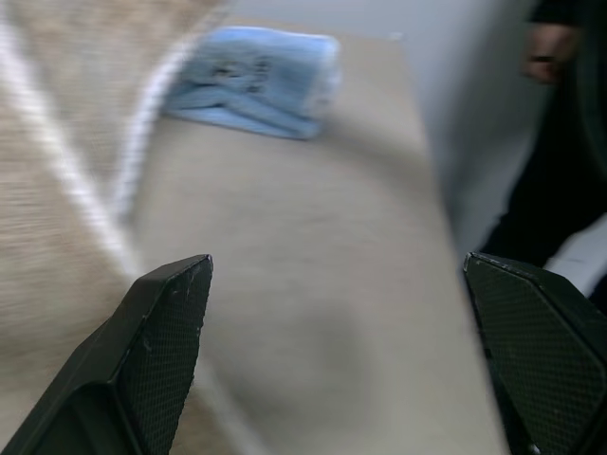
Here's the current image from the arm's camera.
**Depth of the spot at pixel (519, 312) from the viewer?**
79 millimetres

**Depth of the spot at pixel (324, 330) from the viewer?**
180 millimetres

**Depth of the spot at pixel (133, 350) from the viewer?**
61 millimetres

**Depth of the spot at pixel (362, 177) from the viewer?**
283 millimetres

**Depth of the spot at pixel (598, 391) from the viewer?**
57 millimetres

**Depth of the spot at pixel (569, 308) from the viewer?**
67 millimetres

